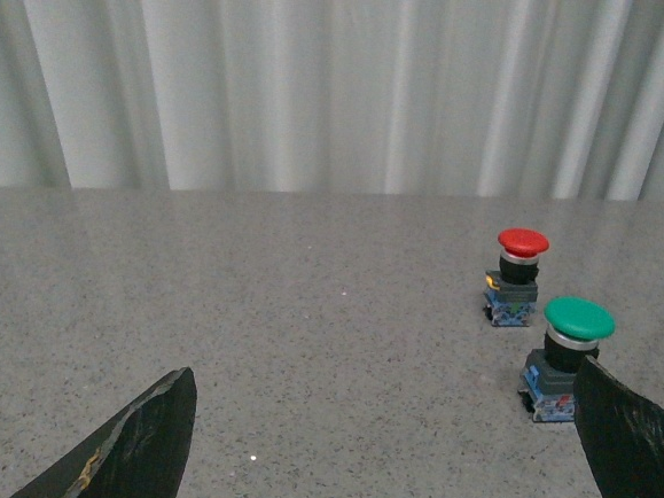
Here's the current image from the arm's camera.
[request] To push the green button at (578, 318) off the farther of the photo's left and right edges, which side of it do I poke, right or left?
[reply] right
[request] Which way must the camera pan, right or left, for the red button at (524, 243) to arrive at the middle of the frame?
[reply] right
